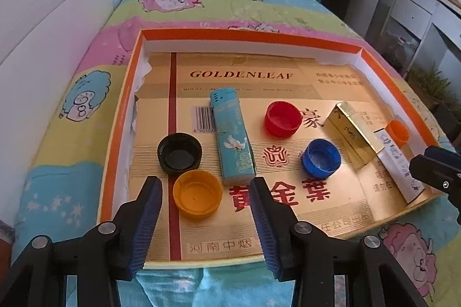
How must the light blue box at (231,137) translate in the camera frame (left/right, up/down, forward/back) to arrive where the gold box at (344,117) is? Roughly is fine. -> right by 4 in, up by 1 in and forward by 1 in
Does the light blue box at (231,137) measure under 0.4 in across? -> no
